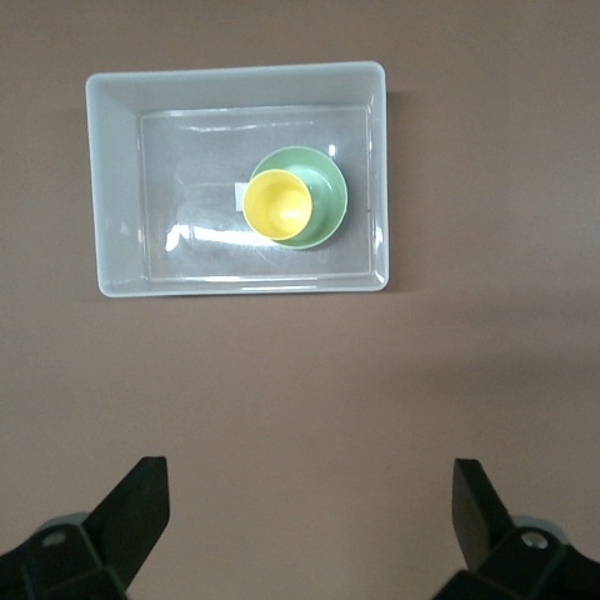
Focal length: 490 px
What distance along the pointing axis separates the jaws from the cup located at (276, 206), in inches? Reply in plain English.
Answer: Measured along the approach axis, the fingertips are short of the cup located at (276, 206) by 16 inches.
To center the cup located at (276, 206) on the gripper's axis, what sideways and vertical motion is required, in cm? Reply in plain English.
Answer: To center the cup located at (276, 206) on the tool axis, the gripper moves 6 centimetres left and 14 centimetres up.
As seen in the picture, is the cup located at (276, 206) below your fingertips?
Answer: No.
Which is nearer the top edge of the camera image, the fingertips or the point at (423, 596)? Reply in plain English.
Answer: The fingertips are nearer the top of the camera image than the point at (423, 596).
